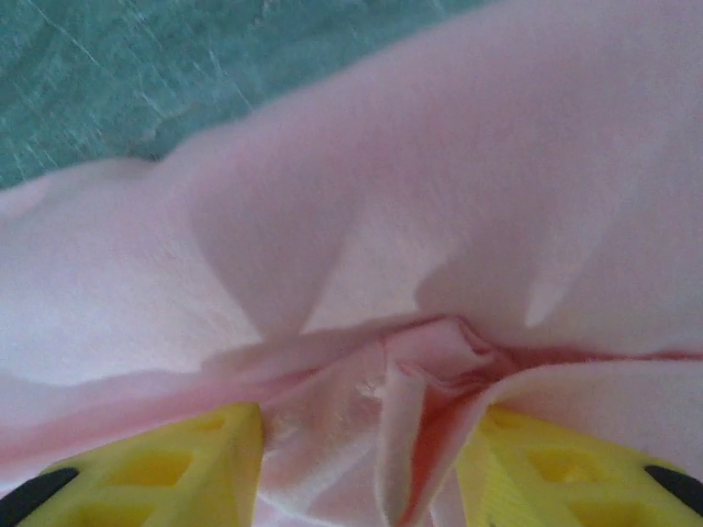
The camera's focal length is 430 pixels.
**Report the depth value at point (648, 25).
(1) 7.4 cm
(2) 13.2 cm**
1

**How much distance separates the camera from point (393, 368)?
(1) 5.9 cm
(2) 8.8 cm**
2

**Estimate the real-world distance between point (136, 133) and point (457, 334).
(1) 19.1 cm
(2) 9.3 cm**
2

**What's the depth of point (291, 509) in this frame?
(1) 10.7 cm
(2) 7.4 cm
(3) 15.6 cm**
1

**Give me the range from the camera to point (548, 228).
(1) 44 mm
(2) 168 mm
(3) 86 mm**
3

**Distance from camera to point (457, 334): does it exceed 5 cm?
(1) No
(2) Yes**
2

